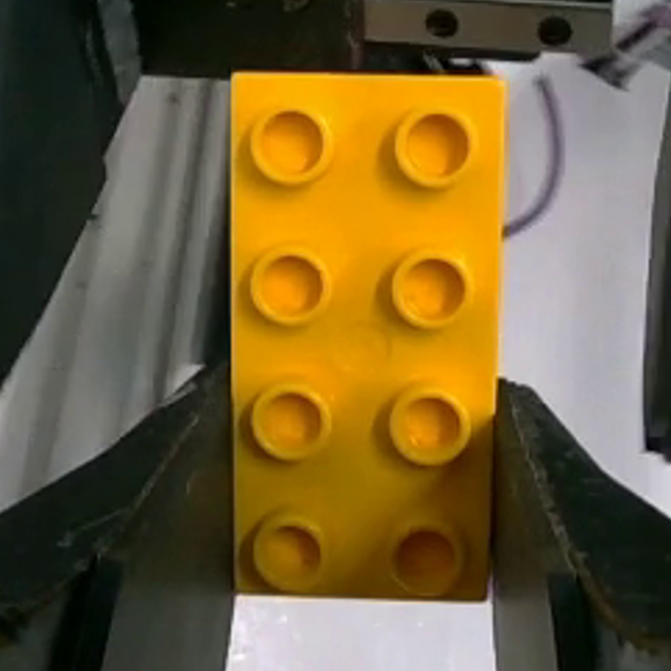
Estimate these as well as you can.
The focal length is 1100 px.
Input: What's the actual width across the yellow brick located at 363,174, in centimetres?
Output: 3.1 cm
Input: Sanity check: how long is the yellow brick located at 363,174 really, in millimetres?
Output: 62 mm
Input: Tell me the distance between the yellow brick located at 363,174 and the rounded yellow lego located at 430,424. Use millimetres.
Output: 30 mm
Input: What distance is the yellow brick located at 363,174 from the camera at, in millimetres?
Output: 127 mm
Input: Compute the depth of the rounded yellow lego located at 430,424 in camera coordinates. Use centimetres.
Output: 12.8 cm
